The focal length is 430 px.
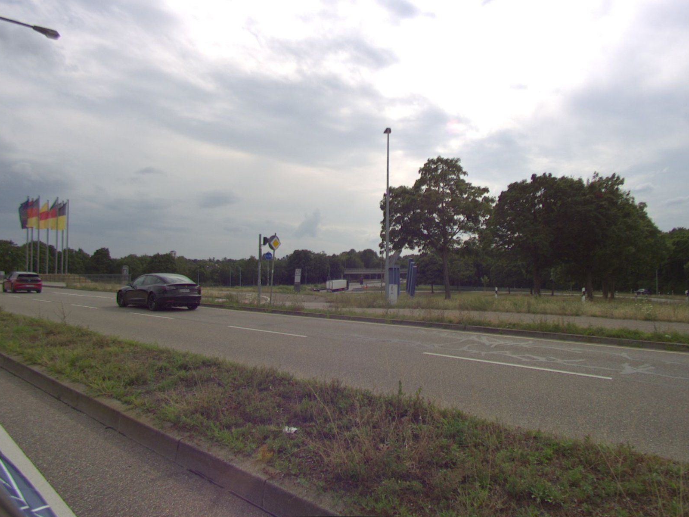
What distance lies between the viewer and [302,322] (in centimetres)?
1315

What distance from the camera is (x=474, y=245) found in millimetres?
35021

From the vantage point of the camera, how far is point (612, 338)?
9656mm

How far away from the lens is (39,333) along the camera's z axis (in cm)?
821

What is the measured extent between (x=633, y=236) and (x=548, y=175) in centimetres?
1227

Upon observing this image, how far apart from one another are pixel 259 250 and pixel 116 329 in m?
11.6

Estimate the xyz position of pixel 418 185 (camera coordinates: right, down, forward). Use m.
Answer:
(5.61, -5.31, 32.39)

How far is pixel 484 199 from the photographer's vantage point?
3022cm

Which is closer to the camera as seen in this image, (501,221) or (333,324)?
(333,324)

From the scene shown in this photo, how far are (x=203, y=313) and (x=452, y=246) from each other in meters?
25.2

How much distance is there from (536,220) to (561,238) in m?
3.97

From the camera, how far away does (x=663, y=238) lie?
170 ft

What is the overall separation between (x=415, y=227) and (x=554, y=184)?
47.1 feet

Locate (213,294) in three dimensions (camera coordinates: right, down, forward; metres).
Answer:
(-4.88, 1.29, 16.01)

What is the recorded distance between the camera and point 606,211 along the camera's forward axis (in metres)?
34.7

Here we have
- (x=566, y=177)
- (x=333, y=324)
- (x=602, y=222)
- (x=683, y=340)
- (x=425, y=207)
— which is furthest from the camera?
(x=566, y=177)

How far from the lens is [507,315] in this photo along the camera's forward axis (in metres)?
14.2

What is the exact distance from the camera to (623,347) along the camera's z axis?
30.0ft

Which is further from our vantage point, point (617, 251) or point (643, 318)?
point (617, 251)

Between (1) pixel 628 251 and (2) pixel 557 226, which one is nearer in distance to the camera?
(2) pixel 557 226

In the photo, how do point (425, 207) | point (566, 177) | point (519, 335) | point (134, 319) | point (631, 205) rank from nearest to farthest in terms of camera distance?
point (519, 335) < point (134, 319) < point (425, 207) < point (566, 177) < point (631, 205)

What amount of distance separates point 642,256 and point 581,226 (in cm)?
2191

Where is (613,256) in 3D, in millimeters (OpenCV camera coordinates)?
(28389, -249, 45266)
